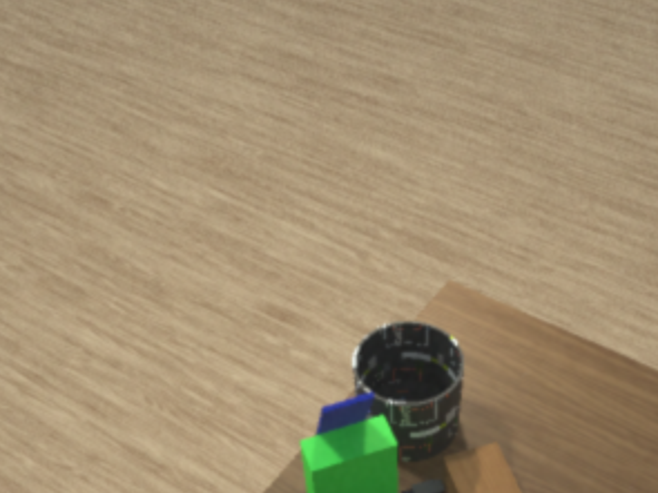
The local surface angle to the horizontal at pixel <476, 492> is 1°.
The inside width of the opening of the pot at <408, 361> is 4.5 inches.
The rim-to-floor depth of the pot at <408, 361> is 3.8 inches.
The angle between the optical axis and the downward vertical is 48°.
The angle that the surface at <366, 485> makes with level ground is 90°.
